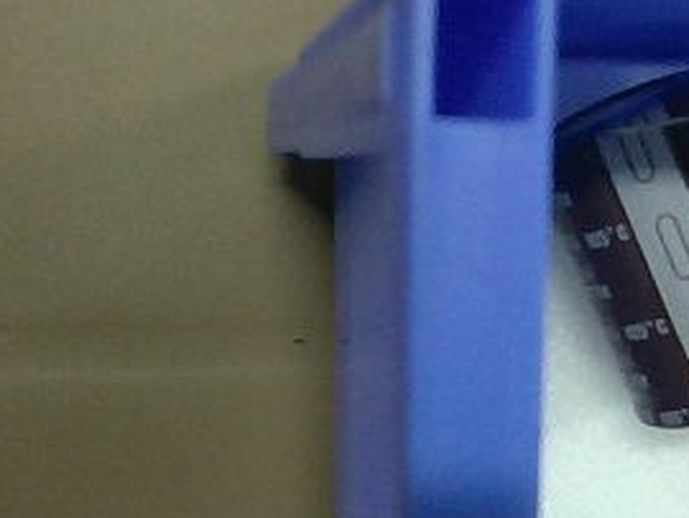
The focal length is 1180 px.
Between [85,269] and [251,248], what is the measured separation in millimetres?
33

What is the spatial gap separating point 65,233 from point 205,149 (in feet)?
0.105

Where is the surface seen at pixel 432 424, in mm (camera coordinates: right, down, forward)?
(8, 14, 101)

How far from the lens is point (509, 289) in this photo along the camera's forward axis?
100 mm

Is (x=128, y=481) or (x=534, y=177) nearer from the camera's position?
(x=534, y=177)

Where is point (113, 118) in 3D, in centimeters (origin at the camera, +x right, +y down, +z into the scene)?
(-4.5, -2.7, 23.3)

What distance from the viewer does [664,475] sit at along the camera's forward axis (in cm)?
23.9

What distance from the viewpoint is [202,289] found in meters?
0.236

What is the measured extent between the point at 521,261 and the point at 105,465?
15.7cm

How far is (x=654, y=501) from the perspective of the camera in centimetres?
23.9

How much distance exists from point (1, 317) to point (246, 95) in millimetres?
65

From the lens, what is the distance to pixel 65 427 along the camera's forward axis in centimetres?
23.7

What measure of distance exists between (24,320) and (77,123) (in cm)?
4.0

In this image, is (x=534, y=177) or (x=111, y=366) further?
(x=111, y=366)

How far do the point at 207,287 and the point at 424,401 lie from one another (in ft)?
0.459

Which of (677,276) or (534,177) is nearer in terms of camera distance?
(534,177)

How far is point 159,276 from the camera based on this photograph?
0.235m

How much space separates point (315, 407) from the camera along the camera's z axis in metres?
0.238

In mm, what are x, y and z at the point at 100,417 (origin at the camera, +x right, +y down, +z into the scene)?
(-49, 32, 237)

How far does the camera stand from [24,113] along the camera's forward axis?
231mm

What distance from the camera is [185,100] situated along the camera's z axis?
0.233 metres
